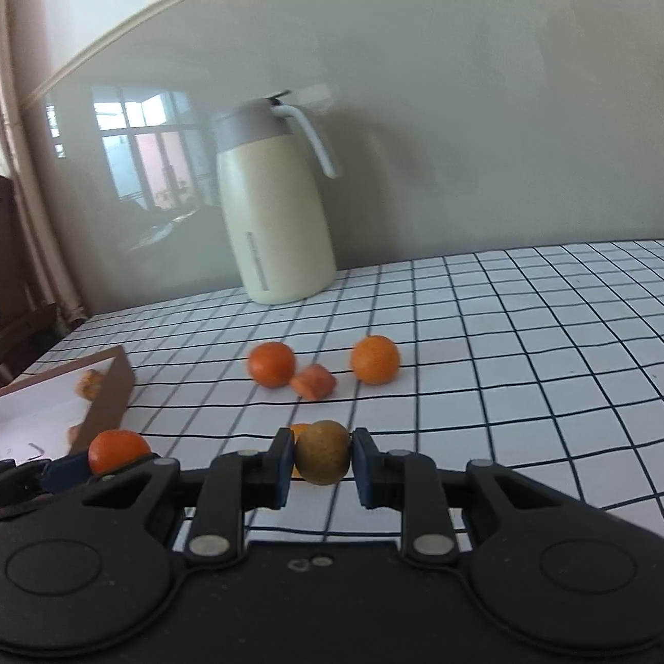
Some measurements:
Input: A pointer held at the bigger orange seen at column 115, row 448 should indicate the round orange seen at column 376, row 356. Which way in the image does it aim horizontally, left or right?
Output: Right.
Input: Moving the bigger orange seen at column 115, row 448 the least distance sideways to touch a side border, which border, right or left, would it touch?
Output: Left.
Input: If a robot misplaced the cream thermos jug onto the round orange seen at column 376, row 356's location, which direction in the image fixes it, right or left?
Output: Left.
